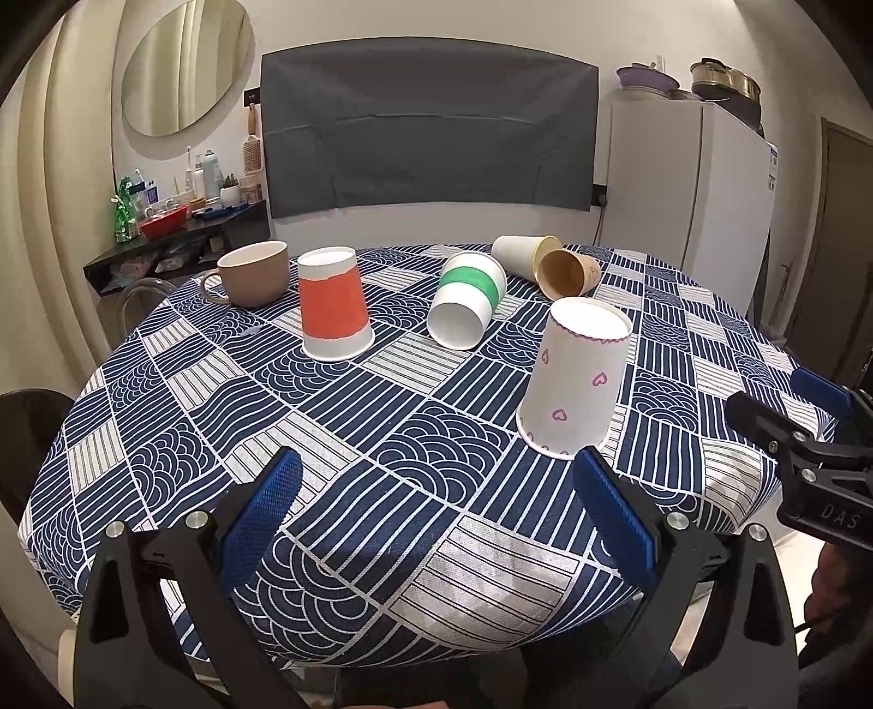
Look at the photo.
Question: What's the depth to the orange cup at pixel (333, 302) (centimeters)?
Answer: 27.6 centimeters

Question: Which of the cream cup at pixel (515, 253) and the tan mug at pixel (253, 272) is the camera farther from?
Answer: the cream cup

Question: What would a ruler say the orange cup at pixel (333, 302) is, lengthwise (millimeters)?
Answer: 104 millimeters

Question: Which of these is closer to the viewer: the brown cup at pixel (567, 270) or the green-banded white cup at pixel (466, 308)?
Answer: the green-banded white cup

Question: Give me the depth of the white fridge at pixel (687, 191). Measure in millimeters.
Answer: 677 millimeters

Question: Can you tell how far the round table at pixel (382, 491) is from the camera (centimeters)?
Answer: 18.9 centimeters

